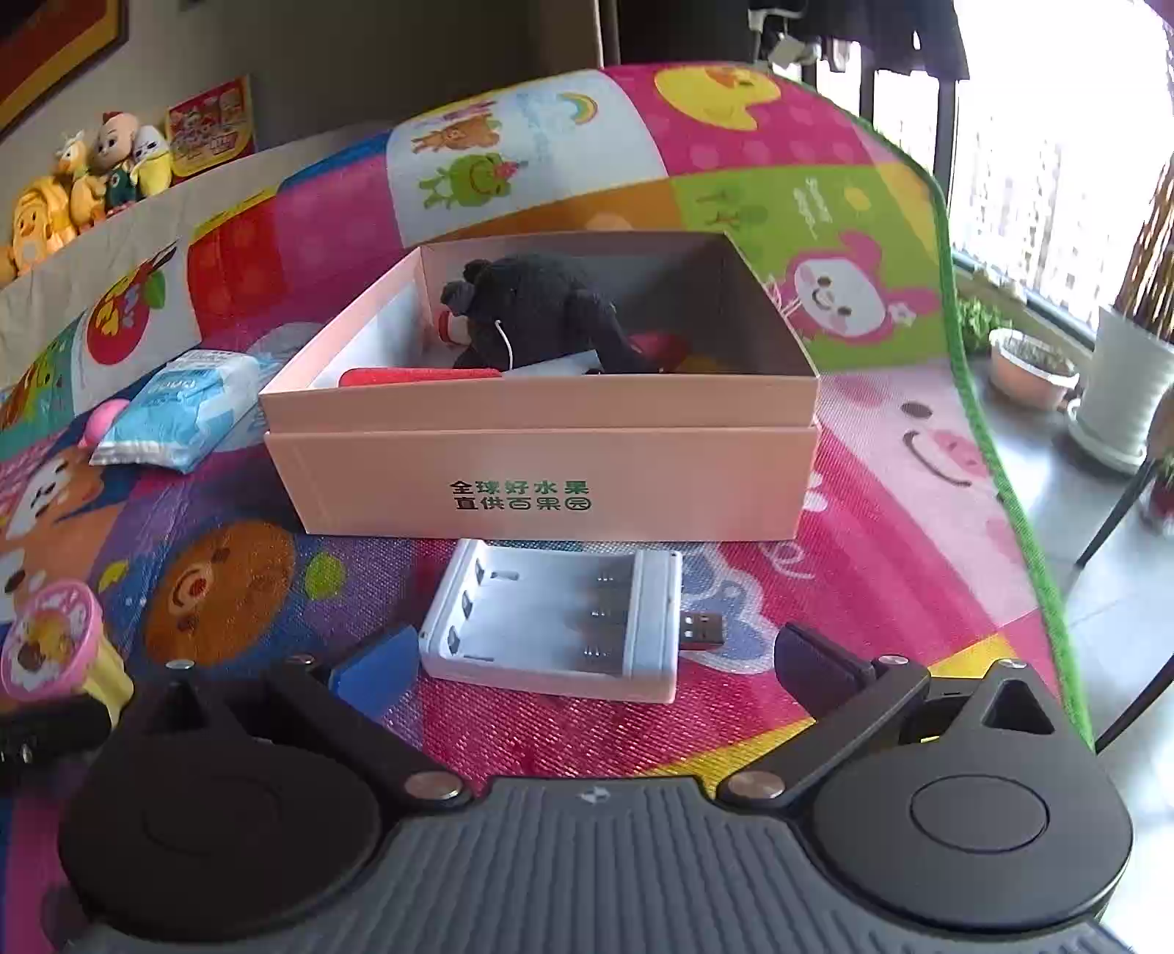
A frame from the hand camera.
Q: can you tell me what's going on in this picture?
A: a gripper is reaching toward a white battery charger on a colorful cartoon-print mat, with a pink box holding a dark plush toy and other items behind it.
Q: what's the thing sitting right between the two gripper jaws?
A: a white usb battery charger
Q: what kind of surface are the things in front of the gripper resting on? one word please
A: mat
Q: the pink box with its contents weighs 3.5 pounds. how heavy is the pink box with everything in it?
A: it weighs 3.5 pounds.
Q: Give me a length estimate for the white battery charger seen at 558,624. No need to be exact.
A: 9 centimeters
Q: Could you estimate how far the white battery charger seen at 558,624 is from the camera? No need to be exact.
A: 16 centimeters
